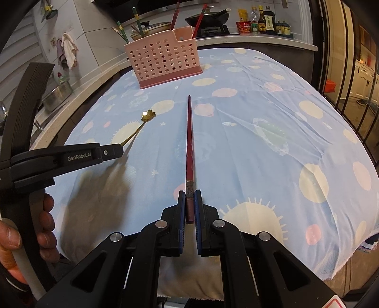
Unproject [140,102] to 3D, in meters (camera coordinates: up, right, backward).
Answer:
(0.134, -0.117, -0.310)

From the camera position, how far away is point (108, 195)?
162mm

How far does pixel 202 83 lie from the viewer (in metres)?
0.299

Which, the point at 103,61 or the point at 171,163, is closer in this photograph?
the point at 171,163

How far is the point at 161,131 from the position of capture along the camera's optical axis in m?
0.217

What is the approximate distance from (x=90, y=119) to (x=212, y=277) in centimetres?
44.9

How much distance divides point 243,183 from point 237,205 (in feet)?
0.079

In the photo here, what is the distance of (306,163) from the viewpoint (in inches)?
5.08

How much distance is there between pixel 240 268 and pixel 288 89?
32.5cm

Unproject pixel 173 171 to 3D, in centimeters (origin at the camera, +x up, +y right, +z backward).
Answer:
(-1.4, -1.9, -16.5)

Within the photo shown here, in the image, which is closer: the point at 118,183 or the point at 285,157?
the point at 285,157

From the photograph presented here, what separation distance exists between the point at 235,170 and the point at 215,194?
0.034 metres

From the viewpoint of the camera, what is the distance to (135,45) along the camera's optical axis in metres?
0.270

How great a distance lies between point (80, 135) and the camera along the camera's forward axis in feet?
0.974

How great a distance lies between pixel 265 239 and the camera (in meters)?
0.059

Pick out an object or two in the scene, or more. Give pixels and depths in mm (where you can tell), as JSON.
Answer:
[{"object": "wok", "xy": [209, 16]}, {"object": "gold spoon", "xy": [140, 127], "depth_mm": 237}, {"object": "red chopstick", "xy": [189, 141], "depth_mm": 172}]

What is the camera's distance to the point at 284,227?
0.325ft
